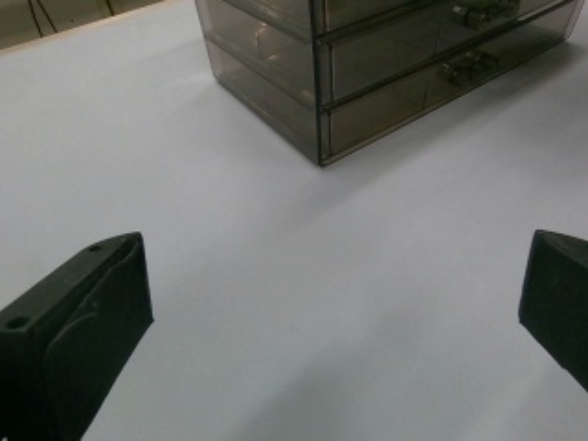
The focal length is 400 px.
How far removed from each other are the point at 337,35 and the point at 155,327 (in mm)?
152

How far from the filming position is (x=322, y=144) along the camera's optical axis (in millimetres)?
215

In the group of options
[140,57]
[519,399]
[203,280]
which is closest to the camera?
[519,399]

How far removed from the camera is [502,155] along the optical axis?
0.735ft

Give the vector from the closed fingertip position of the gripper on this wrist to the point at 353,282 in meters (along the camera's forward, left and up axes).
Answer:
(0.063, -0.017, -0.020)

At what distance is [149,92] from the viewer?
28.9cm

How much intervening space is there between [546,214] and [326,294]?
11.7 cm

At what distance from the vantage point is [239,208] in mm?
210

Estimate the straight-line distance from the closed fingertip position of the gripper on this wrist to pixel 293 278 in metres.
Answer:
0.070

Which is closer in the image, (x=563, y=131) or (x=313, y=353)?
(x=313, y=353)

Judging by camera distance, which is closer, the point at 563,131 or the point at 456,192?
the point at 456,192

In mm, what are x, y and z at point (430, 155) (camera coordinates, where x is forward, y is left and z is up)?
(228, -78, 37)

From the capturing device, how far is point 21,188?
0.232 meters

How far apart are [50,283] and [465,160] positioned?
0.212 meters

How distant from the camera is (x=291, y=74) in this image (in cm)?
20.5

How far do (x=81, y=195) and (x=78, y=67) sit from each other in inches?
6.23

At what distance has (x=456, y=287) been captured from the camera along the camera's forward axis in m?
0.172

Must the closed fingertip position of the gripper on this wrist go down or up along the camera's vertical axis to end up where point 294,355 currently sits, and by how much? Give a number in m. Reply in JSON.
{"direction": "down", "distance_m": 0.046}

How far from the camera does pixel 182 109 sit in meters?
0.273

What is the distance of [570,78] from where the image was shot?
0.269m

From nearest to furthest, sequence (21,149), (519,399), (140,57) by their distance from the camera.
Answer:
1. (519,399)
2. (21,149)
3. (140,57)

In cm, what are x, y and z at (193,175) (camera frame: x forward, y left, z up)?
(22.9, 5.7, 2.6)

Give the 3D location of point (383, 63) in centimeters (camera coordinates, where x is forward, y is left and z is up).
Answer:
(20.6, -4.6, 8.1)

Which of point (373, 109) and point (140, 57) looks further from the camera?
point (140, 57)

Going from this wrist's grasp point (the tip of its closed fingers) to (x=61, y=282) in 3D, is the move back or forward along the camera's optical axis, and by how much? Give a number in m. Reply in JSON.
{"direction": "back", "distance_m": 0.044}

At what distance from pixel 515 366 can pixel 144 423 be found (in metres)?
0.139

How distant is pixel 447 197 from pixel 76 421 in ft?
0.613
